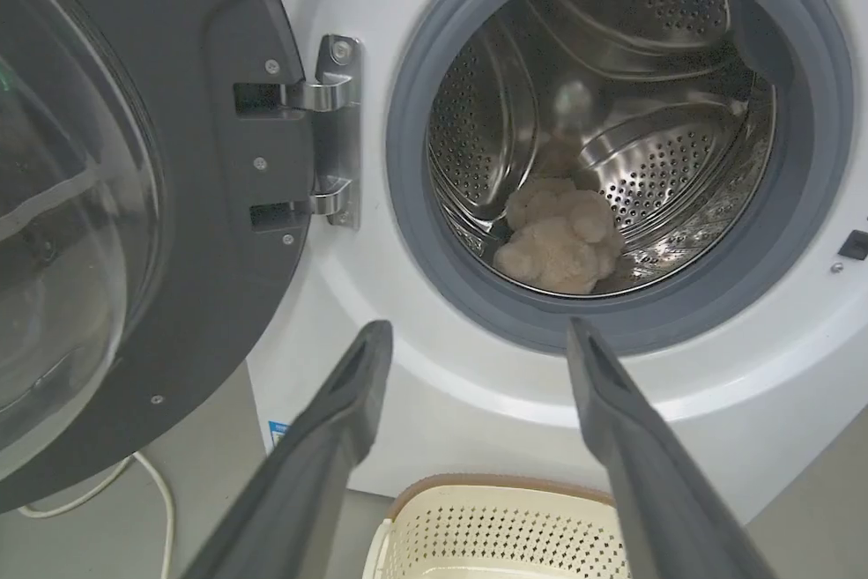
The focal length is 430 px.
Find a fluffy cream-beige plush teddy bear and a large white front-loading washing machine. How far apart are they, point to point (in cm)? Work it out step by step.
Fluffy cream-beige plush teddy bear: pixel (560, 252), depth ~ 59.1 cm
Large white front-loading washing machine: pixel (807, 139), depth ~ 29.3 cm
Offset in the image plane ~ 13.3 cm
Depth offset = 59.1 - 29.3 = 29.8 cm
Total distance = sqrt(offset in the image plane**2 + depth offset**2) = sqrt(13.3**2 + 29.8**2) = 32.6 cm
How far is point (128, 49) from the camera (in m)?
0.201
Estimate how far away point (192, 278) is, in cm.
27.7
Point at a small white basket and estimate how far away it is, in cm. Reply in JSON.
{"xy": [498, 552], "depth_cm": 53.5}
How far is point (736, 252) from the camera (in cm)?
37.5
